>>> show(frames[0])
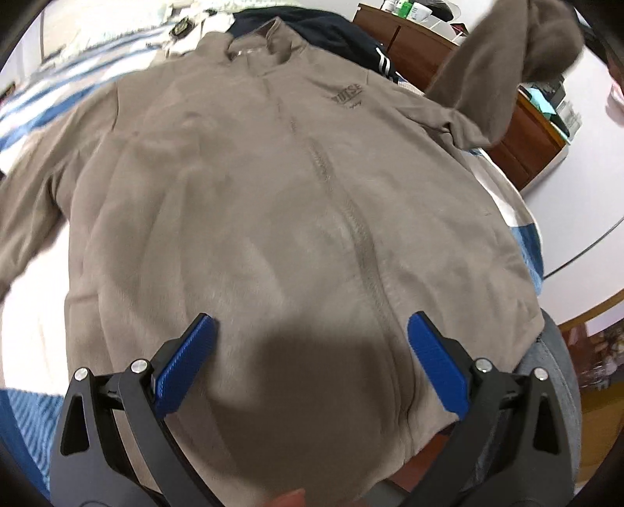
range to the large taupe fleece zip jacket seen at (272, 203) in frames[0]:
0.18 metres.
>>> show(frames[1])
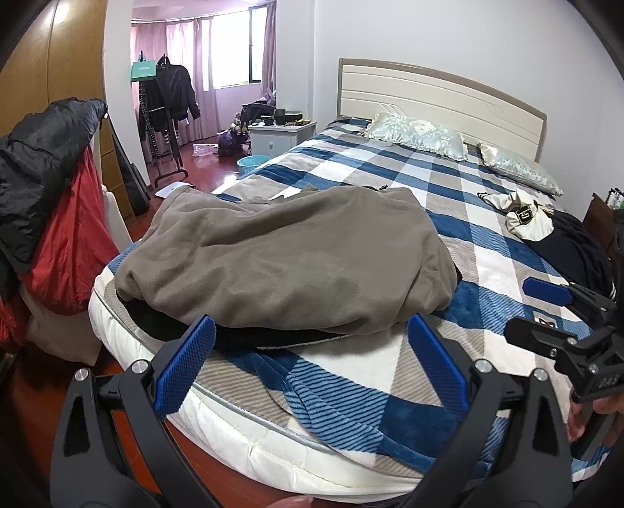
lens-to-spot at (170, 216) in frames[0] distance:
0.14 metres.
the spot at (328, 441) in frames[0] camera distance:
0.11 metres.
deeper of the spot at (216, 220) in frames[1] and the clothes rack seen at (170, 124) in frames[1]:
The clothes rack seen at (170, 124) in frames[1].
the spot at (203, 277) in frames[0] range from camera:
0.13 metres.
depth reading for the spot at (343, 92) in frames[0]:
0.32 metres.
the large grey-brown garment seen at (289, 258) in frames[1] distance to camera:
0.33 metres.
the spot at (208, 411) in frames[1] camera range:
0.25 metres.
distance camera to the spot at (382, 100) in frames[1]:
1.51 metres.
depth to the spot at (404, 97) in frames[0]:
0.36 metres.
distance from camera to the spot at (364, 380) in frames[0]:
0.14 metres.
